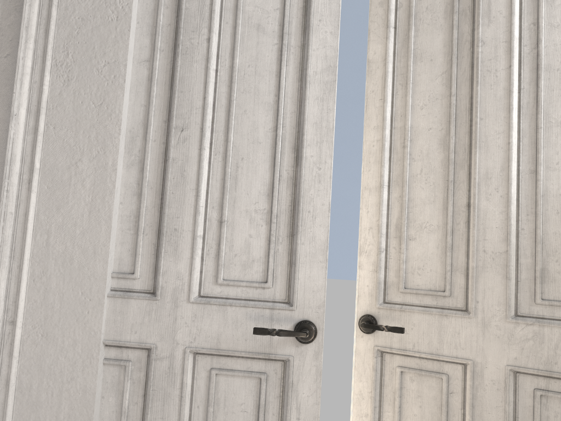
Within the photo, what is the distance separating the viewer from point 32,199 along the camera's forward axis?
5.91 ft

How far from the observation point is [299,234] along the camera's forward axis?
5.58 ft

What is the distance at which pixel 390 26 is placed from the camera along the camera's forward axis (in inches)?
83.3

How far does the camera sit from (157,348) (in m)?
1.72

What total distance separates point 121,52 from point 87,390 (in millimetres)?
1240

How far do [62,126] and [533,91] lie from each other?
1773 mm

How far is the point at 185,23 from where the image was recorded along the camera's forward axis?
72.4 inches

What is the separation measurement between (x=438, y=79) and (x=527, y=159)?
19.1 inches

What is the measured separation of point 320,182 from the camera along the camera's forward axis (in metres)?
1.72

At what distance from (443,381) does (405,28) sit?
146 centimetres

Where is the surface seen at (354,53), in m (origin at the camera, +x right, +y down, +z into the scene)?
(5.84, -12.72, 38.47)

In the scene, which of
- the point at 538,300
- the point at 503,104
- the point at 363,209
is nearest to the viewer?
the point at 538,300

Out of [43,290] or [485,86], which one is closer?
[43,290]

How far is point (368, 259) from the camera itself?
2042 millimetres

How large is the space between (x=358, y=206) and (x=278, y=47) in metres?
41.1

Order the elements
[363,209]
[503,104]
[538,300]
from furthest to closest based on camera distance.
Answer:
[363,209]
[503,104]
[538,300]

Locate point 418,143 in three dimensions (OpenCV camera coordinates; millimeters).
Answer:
(571, -293, 2015)

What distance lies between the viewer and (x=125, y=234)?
1802mm

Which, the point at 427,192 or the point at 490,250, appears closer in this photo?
the point at 490,250

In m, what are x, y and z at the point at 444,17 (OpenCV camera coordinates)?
(0.68, -0.82, 2.02)

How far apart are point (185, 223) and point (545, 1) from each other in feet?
5.21

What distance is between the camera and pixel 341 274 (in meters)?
42.8

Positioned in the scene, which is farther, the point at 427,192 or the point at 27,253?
the point at 427,192
